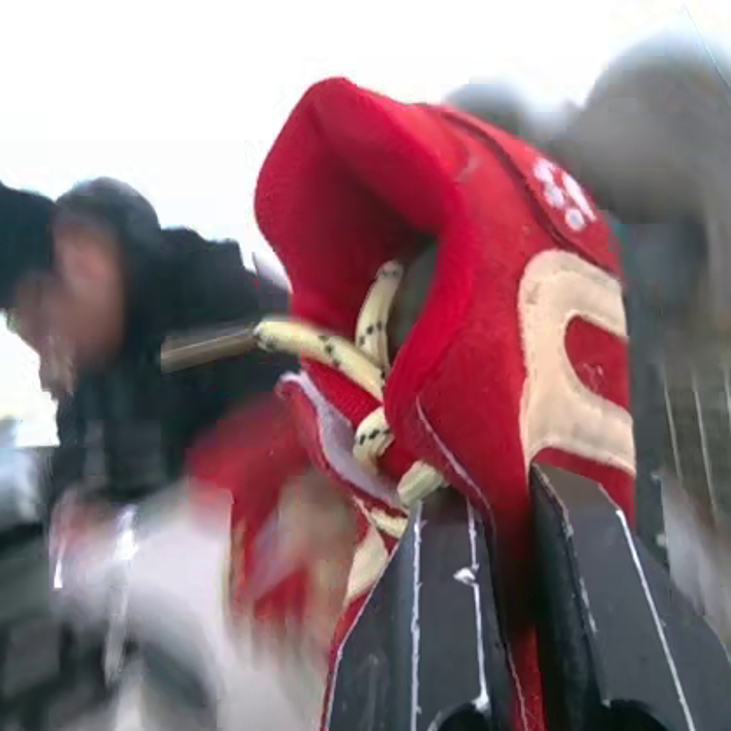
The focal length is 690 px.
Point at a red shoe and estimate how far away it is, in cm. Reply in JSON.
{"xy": [504, 380], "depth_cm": 8.6}
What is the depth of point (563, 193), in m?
0.117
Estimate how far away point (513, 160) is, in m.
0.109
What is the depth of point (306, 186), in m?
0.106
